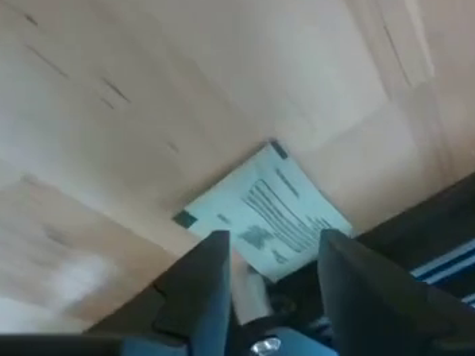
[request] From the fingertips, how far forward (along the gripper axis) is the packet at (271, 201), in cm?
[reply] 1.8
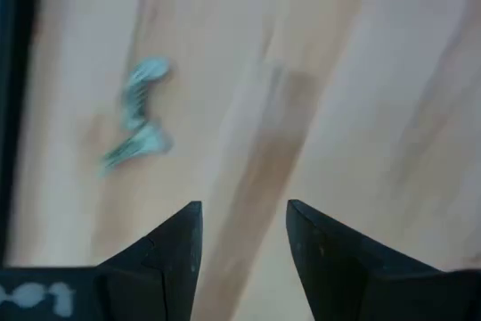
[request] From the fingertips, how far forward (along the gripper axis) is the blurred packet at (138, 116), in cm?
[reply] 10.0
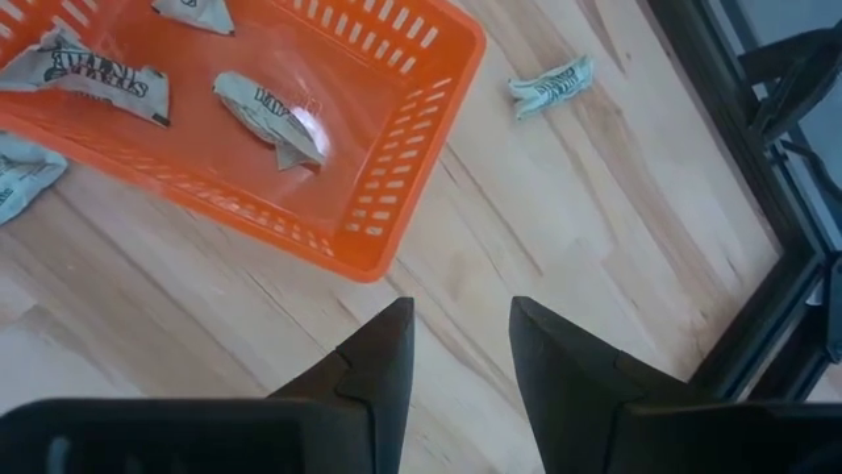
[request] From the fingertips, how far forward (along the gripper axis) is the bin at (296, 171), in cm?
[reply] 10.4
